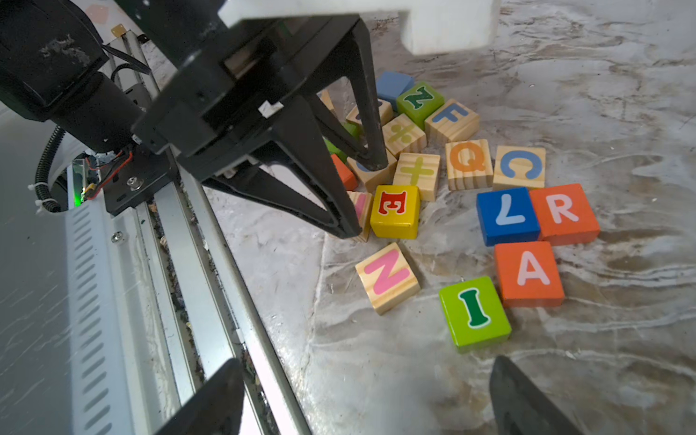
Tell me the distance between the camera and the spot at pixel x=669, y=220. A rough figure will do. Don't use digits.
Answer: One hundred sixty-eight millimetres
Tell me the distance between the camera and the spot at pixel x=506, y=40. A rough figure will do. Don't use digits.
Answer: Two hundred seventy-two millimetres
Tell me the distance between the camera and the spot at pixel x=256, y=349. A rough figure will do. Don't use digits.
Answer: Two hundred ten millimetres
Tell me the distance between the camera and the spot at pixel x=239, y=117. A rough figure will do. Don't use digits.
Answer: One hundred twenty-two millimetres
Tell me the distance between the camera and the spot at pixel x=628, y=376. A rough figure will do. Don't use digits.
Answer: One hundred forty-six millimetres
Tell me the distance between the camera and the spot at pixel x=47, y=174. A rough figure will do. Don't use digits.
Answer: Three hundred sixty-six millimetres
